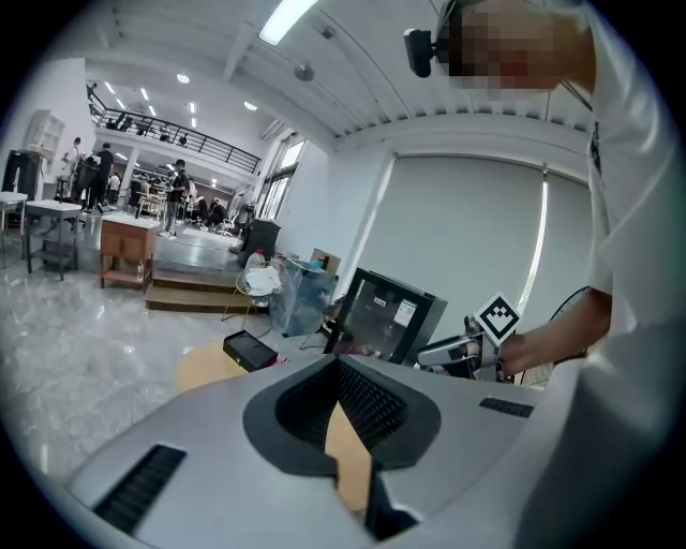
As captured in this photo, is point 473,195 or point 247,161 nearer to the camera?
point 473,195

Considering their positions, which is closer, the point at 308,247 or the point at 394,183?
the point at 394,183

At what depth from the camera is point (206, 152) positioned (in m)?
3.738

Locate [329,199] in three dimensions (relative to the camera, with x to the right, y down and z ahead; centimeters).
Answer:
(-13.4, -109.0, 221.2)

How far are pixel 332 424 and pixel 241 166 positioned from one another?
7.142 metres

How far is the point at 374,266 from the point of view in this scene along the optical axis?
183.8 cm

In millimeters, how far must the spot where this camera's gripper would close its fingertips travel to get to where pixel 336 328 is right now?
776

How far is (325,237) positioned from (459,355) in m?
2.098

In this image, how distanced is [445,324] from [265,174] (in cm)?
643.6

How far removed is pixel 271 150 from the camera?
4.643 meters

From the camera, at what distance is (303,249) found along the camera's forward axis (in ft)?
8.087

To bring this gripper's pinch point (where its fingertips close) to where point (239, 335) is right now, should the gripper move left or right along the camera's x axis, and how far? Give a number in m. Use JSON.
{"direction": "left", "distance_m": 0.518}

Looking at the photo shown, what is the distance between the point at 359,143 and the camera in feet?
6.254

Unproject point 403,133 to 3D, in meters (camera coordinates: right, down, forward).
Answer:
(0.741, -1.638, 1.447)

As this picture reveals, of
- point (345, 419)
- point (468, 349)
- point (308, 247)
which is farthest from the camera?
point (308, 247)

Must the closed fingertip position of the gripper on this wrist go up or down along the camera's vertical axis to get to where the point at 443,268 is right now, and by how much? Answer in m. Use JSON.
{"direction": "up", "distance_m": 0.121}

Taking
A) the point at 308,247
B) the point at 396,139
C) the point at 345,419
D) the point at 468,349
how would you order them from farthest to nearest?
the point at 308,247 > the point at 396,139 > the point at 345,419 > the point at 468,349

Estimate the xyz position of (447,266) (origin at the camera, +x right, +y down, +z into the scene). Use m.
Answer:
(1.003, -0.087, 1.346)

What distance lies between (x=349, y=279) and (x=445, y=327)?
3.701 ft

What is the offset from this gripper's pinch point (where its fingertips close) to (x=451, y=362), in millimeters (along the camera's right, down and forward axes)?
(180, 92, 111)

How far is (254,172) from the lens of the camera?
5.132 meters

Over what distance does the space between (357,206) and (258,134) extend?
6145 mm

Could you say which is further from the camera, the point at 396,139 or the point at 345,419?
the point at 396,139

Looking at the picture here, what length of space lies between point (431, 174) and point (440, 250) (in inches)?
34.82

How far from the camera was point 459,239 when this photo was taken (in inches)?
50.72

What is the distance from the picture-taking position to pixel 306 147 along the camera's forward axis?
306.5cm

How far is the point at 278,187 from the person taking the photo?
13.510ft
